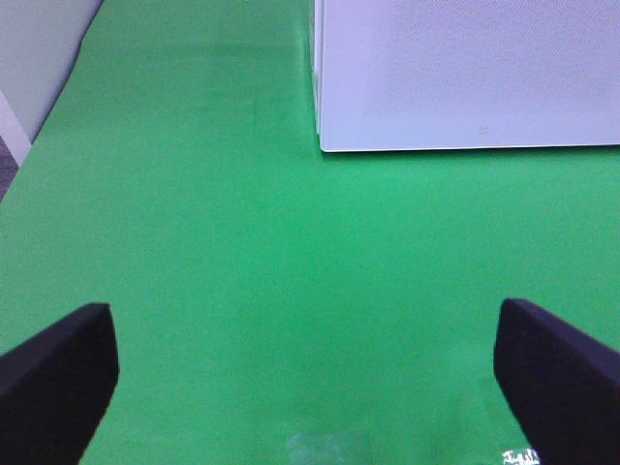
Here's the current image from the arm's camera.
**Question:** How much distance separates the camera from the spot at pixel [232, 145] in cm?
**Answer:** The camera sees the spot at pixel [232, 145] at a depth of 54.6 centimetres.

**Question:** Looking at this photo, would you say the spot at pixel [573, 264] is nearer to the camera than the spot at pixel [581, 119]? Reply YES or NO.
**Answer:** YES.

**Question:** distance the spot at pixel [573, 264] and the spot at pixel [137, 225]
In cm, please.
**Answer:** From the spot at pixel [573, 264] to the spot at pixel [137, 225] it is 40.2 centimetres.

**Question:** Estimate the distance between the camera and the spot at pixel [306, 384]. In cm, please.
**Answer:** The depth of the spot at pixel [306, 384] is 35.6 centimetres.

